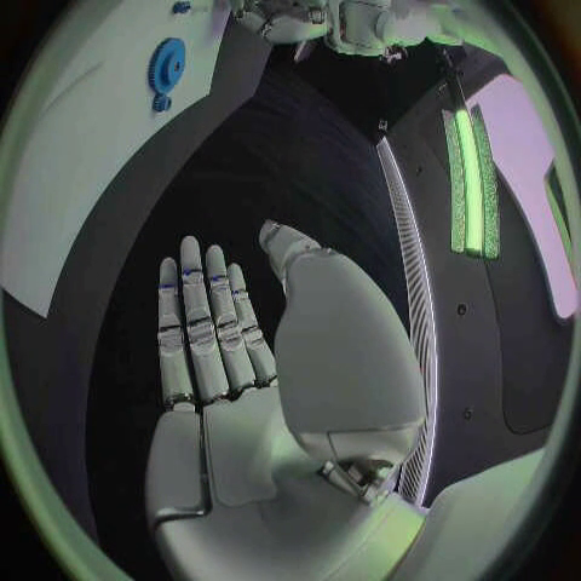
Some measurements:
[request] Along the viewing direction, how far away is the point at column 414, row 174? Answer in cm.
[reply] About 149.2 centimetres
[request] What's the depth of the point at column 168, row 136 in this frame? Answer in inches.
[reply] About 7.3 inches
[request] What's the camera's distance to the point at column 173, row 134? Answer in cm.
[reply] About 19.5 centimetres
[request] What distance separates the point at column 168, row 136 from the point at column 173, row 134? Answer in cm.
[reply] About 1.5 centimetres
